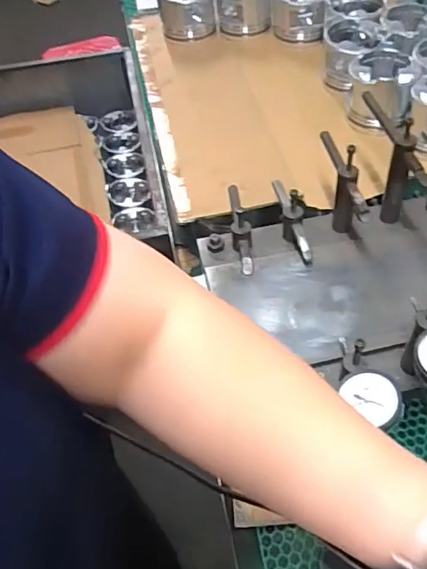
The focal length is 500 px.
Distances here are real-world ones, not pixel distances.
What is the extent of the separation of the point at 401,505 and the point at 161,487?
1.209m

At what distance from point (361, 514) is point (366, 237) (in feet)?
1.309

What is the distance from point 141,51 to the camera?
104.3 cm

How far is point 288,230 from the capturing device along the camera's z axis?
23.25 inches

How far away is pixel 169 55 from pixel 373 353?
2.524 feet

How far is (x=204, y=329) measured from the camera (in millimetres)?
274

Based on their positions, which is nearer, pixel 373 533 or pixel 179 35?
pixel 373 533

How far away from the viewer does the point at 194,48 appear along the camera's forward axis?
98.6cm

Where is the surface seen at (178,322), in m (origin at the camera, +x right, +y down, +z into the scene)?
(-0.017, 0.022, 0.271)

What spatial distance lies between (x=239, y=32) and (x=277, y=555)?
0.915 metres

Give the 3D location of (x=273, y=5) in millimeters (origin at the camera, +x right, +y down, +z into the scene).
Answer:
(120, -516, 943)

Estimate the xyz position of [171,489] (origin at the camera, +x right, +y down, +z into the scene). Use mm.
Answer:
(-106, 564, 1342)

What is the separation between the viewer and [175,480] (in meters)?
1.344

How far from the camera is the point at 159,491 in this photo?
1.344 m

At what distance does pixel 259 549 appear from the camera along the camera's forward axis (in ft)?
1.589

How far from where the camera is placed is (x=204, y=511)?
4.312 ft

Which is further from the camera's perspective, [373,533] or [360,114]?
[360,114]

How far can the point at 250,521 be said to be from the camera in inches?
19.39

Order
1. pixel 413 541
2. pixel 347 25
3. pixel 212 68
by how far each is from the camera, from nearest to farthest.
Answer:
1. pixel 413 541
2. pixel 347 25
3. pixel 212 68

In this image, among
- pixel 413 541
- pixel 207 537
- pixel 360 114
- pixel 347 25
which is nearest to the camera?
pixel 413 541

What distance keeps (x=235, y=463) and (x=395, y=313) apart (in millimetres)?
295

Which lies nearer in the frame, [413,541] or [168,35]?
[413,541]
